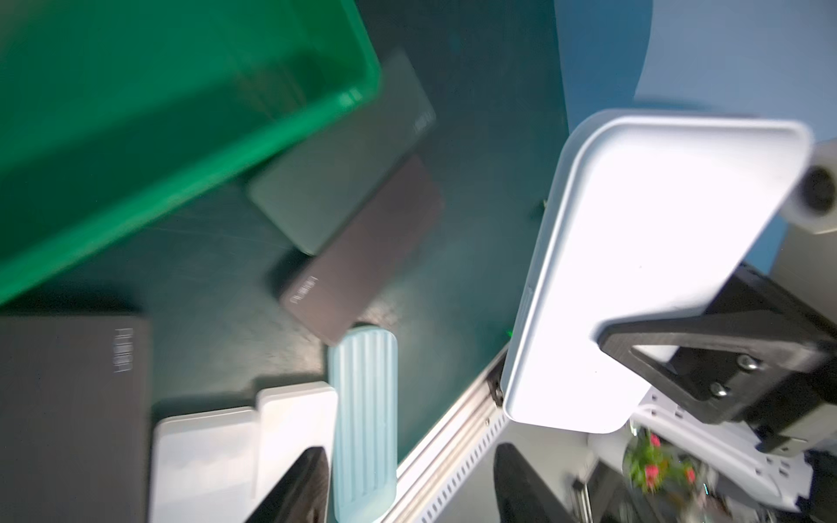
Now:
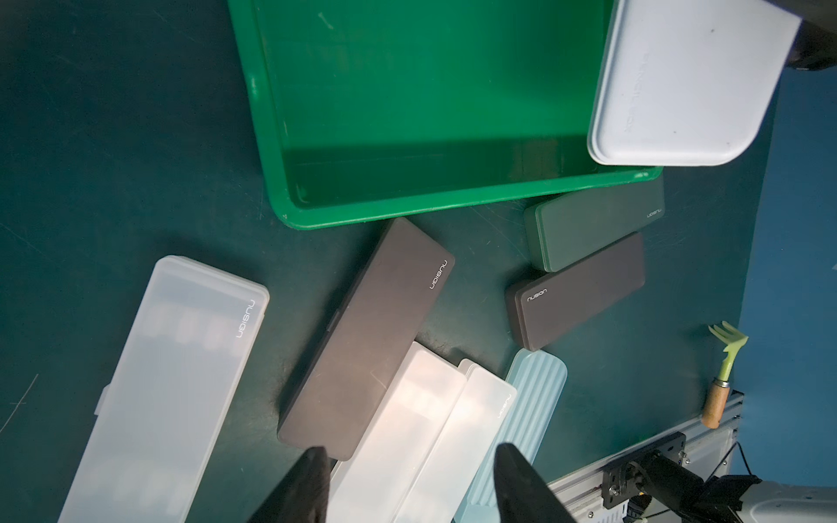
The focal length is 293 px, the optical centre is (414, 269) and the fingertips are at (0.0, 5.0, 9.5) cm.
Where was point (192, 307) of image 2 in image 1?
out of view
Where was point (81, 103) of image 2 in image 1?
out of view
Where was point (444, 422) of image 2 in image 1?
[254, 474]
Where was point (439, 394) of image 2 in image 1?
[236, 453]
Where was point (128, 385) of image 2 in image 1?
out of view
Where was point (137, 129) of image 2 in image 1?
out of view
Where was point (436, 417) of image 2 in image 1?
[241, 476]
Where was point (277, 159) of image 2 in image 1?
out of view
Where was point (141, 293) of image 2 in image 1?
out of view
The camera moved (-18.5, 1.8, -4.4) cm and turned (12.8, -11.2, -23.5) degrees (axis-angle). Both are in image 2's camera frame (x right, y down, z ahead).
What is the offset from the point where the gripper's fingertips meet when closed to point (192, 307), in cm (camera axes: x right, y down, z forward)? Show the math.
Match in image 1: out of view, so can't triangulate
Depth ≈ 19.7 cm
Right of the camera ≈ -15.0 cm
Down from the camera ≈ 2.3 cm
From the fingertips = (right, down, depth) − fingertips = (-15.0, 2.3, 19.7) − (0.0, 5.0, 9.5) = (-15.0, -2.7, 10.2) cm
Would closing now pinch that exact spot? no
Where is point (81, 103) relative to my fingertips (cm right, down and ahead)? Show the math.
Match in image 1: out of view, so can't triangulate
Depth ≈ 17.6 cm
Right of the camera ≈ -20.1 cm
Down from the camera ≈ -9.5 cm
From the fingertips = (right, down, depth) − fingertips = (-20.1, -9.5, 17.6) − (0.0, 5.0, 9.5) = (-20.1, -14.5, 8.1) cm
Would closing now pinch that exact spot? no
